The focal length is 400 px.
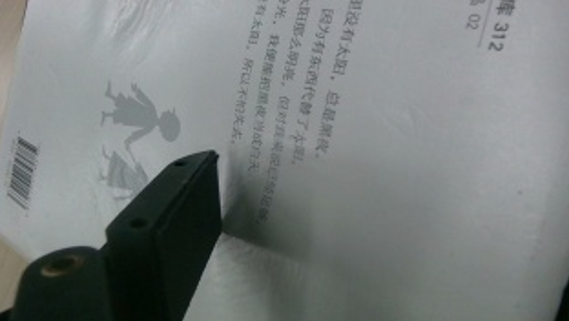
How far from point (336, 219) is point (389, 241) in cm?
1.2

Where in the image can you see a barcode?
(22, 172)

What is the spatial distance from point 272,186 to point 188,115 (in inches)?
1.27

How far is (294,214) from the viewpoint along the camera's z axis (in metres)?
0.085

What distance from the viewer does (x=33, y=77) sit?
0.570ft

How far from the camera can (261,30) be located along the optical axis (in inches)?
3.54

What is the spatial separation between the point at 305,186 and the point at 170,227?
1.08 inches

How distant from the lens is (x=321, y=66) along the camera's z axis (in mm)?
80

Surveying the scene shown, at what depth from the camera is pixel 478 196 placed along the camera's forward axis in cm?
6.2

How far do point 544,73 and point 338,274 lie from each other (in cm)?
5.1

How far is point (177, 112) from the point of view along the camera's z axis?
4.19 inches

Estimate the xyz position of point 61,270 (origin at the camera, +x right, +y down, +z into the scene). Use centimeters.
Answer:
(-3.5, 1.7, 6.4)

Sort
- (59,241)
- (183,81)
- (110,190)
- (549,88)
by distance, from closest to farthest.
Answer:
(549,88) < (183,81) < (110,190) < (59,241)

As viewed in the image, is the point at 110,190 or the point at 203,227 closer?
the point at 203,227

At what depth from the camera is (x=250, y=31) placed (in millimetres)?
92

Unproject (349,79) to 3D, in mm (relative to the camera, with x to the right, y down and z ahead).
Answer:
(13, -16, 77)

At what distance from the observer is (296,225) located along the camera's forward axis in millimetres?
85

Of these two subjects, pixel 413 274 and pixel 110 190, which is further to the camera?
pixel 110 190
